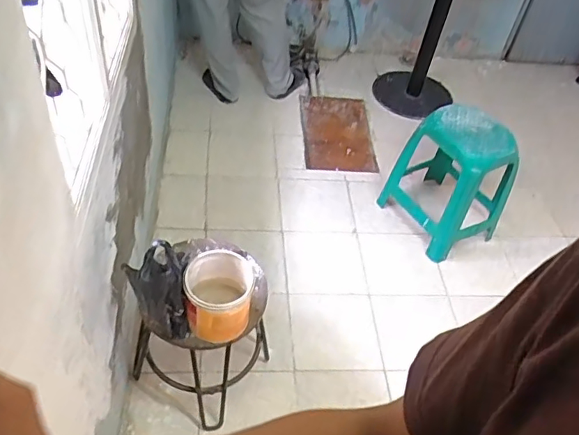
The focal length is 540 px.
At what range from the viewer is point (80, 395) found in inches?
41.88

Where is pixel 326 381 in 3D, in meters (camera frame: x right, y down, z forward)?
(0.115, 0.512, 1.660)

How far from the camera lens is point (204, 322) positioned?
121.6 cm

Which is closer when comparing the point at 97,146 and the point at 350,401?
the point at 97,146

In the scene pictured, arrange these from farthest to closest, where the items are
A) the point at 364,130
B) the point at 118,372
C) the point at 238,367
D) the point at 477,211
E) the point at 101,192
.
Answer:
1. the point at 364,130
2. the point at 477,211
3. the point at 238,367
4. the point at 118,372
5. the point at 101,192

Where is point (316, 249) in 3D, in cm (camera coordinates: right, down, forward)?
(10.7, 12.5, 211.2)

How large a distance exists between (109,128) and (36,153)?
0.590m

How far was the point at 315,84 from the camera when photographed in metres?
2.891

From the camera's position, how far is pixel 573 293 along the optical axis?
25.4cm

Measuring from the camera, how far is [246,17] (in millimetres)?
2382

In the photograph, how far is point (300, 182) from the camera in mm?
2263

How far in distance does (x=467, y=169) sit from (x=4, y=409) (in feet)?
5.776

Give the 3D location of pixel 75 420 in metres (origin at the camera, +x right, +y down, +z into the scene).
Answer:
(-0.435, 0.412, 1.073)

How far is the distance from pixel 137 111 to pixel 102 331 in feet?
2.605

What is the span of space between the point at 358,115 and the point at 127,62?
1.385m

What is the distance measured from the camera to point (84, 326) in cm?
111.1

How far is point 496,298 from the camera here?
2015mm

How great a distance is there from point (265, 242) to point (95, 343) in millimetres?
922

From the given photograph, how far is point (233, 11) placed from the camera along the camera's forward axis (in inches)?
94.54

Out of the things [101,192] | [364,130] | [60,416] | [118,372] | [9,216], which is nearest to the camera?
[9,216]

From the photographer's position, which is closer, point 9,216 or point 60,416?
point 9,216

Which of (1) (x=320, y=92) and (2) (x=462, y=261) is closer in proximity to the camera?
(2) (x=462, y=261)

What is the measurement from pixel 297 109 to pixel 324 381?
1462 millimetres
